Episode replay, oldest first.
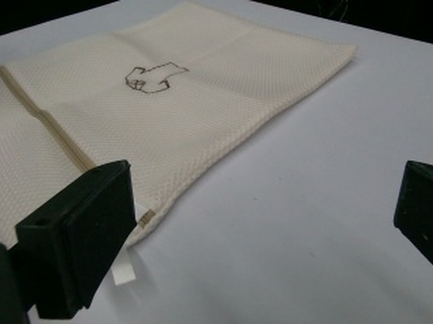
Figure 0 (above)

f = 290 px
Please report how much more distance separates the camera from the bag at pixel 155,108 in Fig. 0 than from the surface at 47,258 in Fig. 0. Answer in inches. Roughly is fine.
about 9 inches
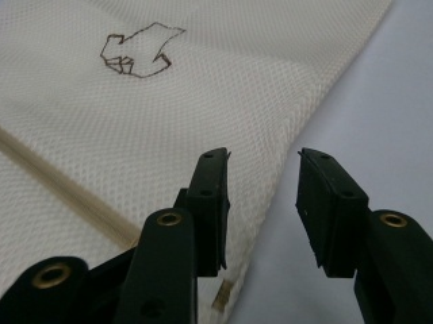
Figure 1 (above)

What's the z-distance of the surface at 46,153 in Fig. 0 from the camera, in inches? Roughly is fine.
about 10 inches
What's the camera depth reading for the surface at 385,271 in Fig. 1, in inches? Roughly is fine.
about 2 inches
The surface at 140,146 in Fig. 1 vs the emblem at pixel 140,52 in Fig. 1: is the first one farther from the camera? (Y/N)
N
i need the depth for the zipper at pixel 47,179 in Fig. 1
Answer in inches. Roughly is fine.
about 7 inches
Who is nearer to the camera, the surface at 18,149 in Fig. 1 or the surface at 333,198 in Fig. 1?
the surface at 333,198 in Fig. 1
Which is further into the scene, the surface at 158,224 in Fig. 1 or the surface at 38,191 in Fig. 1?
the surface at 38,191 in Fig. 1
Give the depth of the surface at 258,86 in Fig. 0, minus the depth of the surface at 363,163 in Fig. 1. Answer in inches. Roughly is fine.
5 inches
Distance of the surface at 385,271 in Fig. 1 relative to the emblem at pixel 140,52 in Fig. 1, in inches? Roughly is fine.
about 9 inches
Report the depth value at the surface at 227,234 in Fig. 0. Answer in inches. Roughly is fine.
about 7 inches
